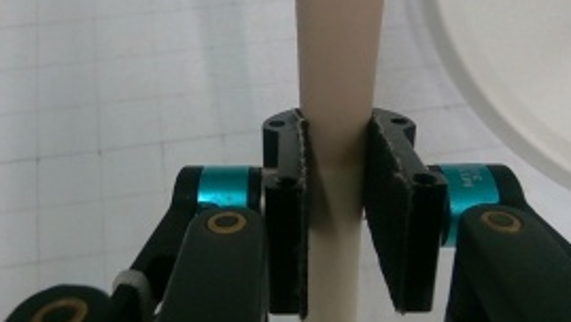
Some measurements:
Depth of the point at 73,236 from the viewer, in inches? ~6.8 inches.
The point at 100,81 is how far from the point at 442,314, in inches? ~6.4 inches.
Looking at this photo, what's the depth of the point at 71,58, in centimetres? ~18.9 centimetres.
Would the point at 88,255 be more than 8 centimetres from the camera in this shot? Yes.
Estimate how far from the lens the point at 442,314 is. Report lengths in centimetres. ~17.5 centimetres.
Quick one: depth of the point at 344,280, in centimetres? ~11.2 centimetres.
